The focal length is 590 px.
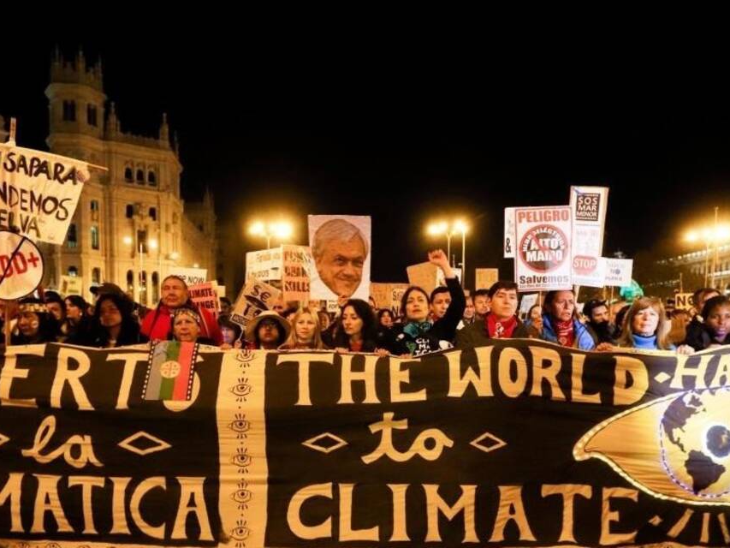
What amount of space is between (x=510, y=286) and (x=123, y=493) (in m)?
3.36

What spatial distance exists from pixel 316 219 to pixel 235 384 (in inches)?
130

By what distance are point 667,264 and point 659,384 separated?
77121mm

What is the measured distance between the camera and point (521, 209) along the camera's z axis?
23.8ft

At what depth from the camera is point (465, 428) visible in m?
3.84

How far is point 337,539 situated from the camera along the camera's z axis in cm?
374

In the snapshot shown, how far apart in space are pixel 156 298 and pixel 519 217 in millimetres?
64346

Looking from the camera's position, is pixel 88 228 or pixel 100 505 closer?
pixel 100 505

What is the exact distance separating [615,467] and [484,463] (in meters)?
0.86

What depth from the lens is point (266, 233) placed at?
1903cm

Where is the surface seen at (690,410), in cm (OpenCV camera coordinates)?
(215, 90, 396)

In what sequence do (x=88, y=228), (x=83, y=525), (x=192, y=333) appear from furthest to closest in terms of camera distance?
(x=88, y=228) > (x=192, y=333) > (x=83, y=525)

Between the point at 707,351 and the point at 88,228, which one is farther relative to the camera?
the point at 88,228

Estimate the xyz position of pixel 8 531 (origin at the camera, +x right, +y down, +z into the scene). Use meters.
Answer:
(-2.27, 1.64, 3.72)

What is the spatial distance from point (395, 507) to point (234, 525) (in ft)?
3.39

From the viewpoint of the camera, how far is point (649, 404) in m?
3.95

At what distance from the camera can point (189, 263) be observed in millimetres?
78862

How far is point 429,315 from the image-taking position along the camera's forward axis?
244 inches

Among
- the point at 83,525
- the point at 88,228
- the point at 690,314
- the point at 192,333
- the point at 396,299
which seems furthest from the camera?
the point at 88,228

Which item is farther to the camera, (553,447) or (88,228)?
(88,228)

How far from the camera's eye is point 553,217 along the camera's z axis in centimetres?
707

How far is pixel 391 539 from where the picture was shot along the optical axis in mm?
3749

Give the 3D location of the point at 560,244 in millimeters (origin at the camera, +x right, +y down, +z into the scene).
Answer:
(2310, -349, 7058)
